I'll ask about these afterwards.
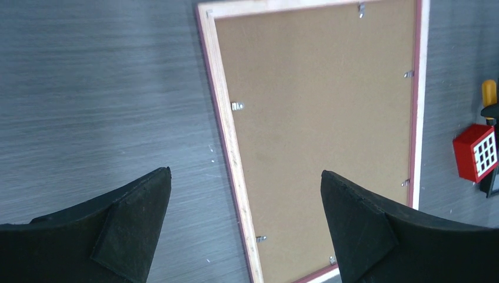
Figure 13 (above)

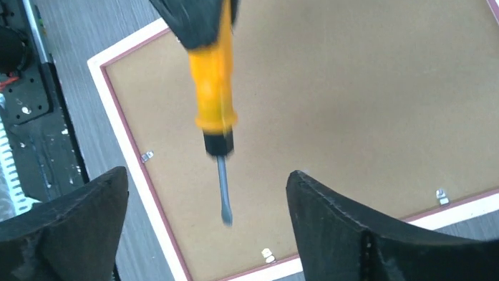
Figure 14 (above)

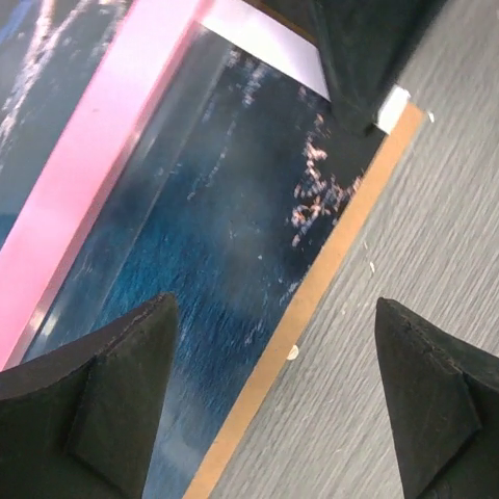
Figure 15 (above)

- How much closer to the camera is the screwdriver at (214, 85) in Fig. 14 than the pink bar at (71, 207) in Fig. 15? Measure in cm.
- 4.2 centimetres
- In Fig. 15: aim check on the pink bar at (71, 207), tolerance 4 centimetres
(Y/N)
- N
